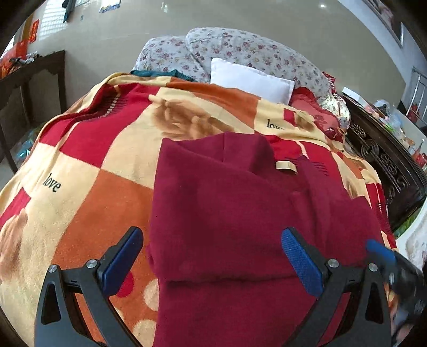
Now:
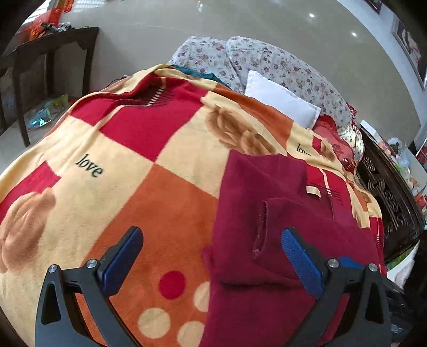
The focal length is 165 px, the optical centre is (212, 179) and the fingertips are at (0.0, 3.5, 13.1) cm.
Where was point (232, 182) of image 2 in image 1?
[163, 173]
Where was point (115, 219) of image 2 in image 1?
[69, 226]
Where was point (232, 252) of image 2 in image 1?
[168, 246]
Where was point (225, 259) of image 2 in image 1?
[163, 255]
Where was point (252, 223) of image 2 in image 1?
[190, 212]
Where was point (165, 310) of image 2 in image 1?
[119, 309]
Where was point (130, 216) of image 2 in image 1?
[82, 221]
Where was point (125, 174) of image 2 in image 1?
[78, 184]
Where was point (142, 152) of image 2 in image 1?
[90, 161]
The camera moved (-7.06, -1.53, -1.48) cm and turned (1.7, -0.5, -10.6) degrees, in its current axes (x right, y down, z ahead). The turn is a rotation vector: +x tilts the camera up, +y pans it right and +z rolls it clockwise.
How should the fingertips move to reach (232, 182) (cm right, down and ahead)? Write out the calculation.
In image 1: (163, 173)
Lens distortion: small
Corrected for the turn = (163, 173) rotated by (-1.7, 0.5, 10.6) degrees = (166, 169)
Parallax in x = 166 - 232 = -66 px
Pixels from centre = 166 - 212 = -46 px
Depth = (focal length × move right - pixels from centre × move ahead) / parallax = (165 × (-7.06) - (-46) × (-1.48)) / (-66) = (-1164.9 - 68.08) / (-66) = -1232.98 / (-66) = 18.7 cm
Right of the camera = (x - centre x) × depth / focal length = (232 - 212) × 18.7 / 165 = 2.3 cm
Down from the camera = (y - centre y) × depth / focal length = (182 - 179) × 18.7 / 165 = 0.3 cm
Offset = (right, down, depth) - fingertips = (2.3, 0.3, 18.7) - (0.0, 3.5, 13.1) = (2.3, -3.2, 5.6) cm
Between the fingers? no
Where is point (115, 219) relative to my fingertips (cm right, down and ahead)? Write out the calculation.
In image 1: (69, 226)
Lens distortion: too large to triangulate
Estimated depth ≈ 14.8 cm
Right of the camera ≈ -10.3 cm
Down from the camera ≈ 4.2 cm
Offset = (right, down, depth) - fingertips = (-10.3, 4.2, 14.8) - (0.0, 3.5, 13.1) = (-10.3, 0.7, 1.7) cm
Between the fingers? no
